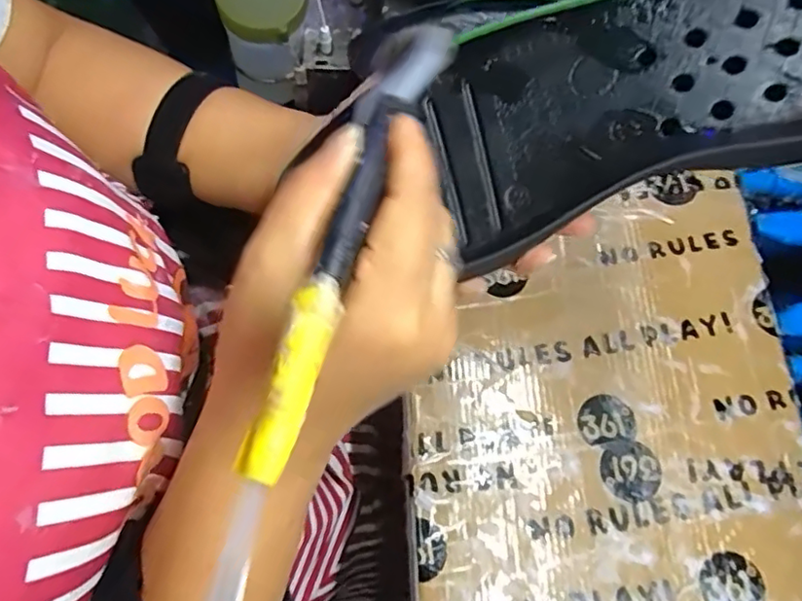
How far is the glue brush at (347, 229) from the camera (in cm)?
18.6
